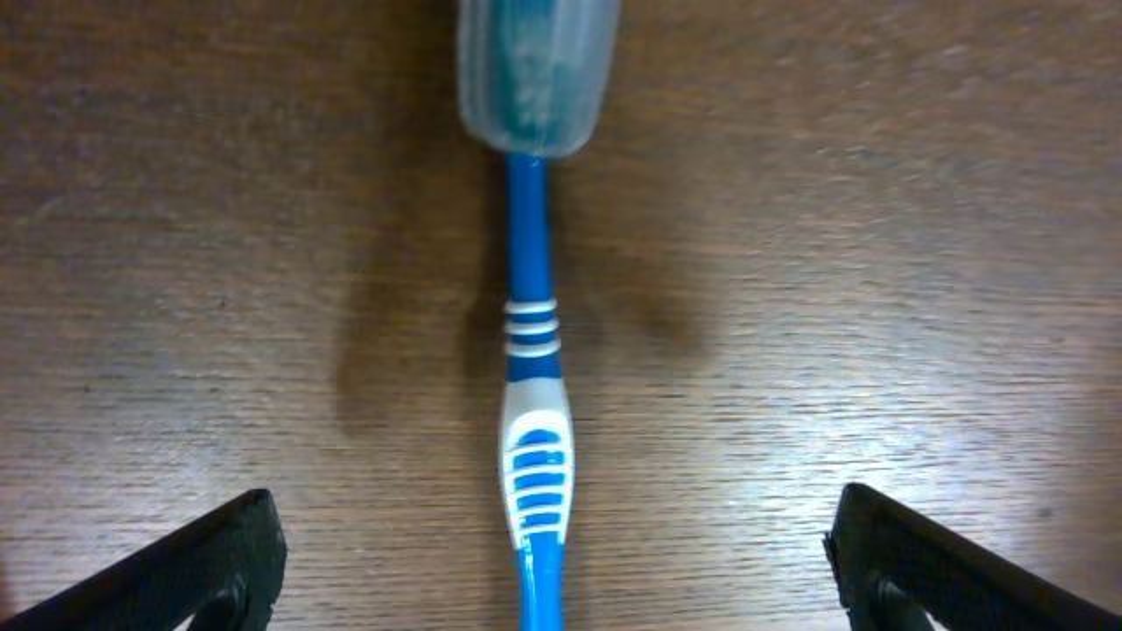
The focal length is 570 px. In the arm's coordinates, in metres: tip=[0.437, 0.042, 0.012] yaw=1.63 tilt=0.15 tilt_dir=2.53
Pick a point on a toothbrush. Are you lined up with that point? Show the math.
Toothbrush: at (535, 42)
Where the gripper would land: (552, 488)
Error right in the image: about -0.003 m
Error up in the image: about 0.072 m
Image right, in the arm's axes = (cos(yaw), sin(yaw)) = (cos(1.63), sin(1.63)) = (-0.059, 0.998)
Image up, in the arm's axes = (-sin(yaw), cos(yaw)) = (-0.998, -0.059)
Move = error right * image right + error up * image up = -0.003 * (-0.059, 0.998) + 0.072 * (-0.998, -0.059) = (-0.072, -0.007) m
Goal = tip + move = (0.437, 0.042) + (-0.072, -0.007) = (0.365, 0.035) m
Length of the move = sqrt((-0.072)^2 + (-0.007)^2) = 0.072 m
Lined up (within 0.02 m)? 0.072 >= 0.02, so no
